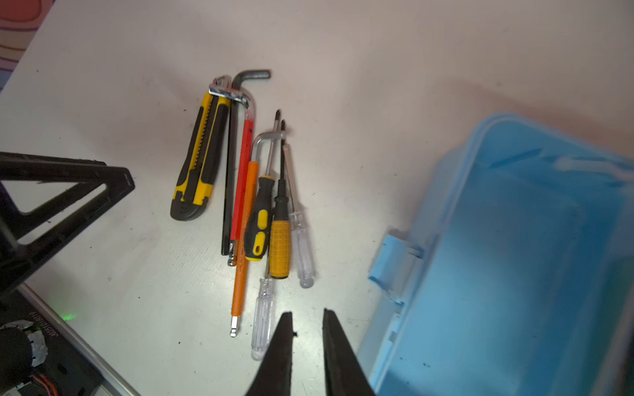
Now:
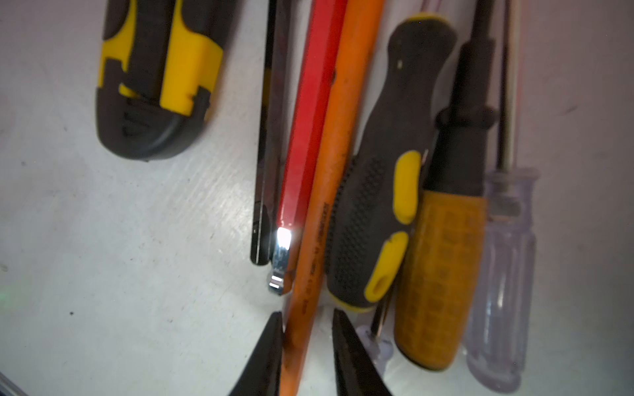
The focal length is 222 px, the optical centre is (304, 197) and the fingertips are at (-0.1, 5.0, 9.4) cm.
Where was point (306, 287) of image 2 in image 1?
[240, 260]
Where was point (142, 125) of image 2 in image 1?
[186, 209]
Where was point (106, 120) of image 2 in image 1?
[174, 209]
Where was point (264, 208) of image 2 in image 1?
[226, 235]
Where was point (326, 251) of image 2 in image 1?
[244, 244]
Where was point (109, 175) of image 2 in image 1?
[168, 229]
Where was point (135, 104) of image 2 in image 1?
[185, 203]
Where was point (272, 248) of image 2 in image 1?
[228, 249]
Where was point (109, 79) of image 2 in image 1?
[177, 196]
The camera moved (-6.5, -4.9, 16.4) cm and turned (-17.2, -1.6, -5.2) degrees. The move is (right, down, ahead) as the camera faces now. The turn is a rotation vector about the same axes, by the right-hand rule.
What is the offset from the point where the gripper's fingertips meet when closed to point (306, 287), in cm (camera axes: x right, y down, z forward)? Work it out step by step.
Match in image 1: (240, 260)
Lens distortion: small
Without the rotation = (240, 260) rotated by (17.2, 1.6, 5.2) degrees = (246, 186)
Disparity in y = 186 - 287 = -101 px
Pixels from centre = 186 - 197 = -11 px
Depth = (focal length · move down - pixels from centre · move ahead) / disparity = (222 · (-4.9) - (-11) · 16.4) / (-101) = (-1087.8 - (-180.4)) / (-101) = -907.4 / (-101) = 9.0 cm
Right of the camera ≈ 0.1 cm
Down from the camera ≈ 3.5 cm
Offset = (right, down, depth) - fingertips = (0.1, 3.5, 9.0) - (-0.1, 5.0, 9.4) = (0.2, -1.5, -0.4) cm
Between the fingers? maybe
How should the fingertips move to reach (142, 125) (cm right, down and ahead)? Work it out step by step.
Match in image 1: (186, 209)
Lens distortion: small
Without the rotation = (186, 209) rotated by (17.2, 1.6, 5.2) degrees = (192, 131)
Disparity in x = 192 - 142 = 50 px
Pixels from centre = 192 - 304 = -112 px
Depth = (focal length · move right - pixels from centre · move ahead) / disparity = (222 · (-6.5) - (-112) · 16.4) / 50 = (-1443 - (-1836.8)) / 50 = 393.8 / 50 = 7.9 cm
Right of the camera ≈ -5.8 cm
Down from the camera ≈ -2.4 cm
Offset = (right, down, depth) - fingertips = (-5.8, -2.4, 7.9) - (-0.1, 5.0, 9.4) = (-5.7, -7.4, -1.5) cm
Between the fingers? no
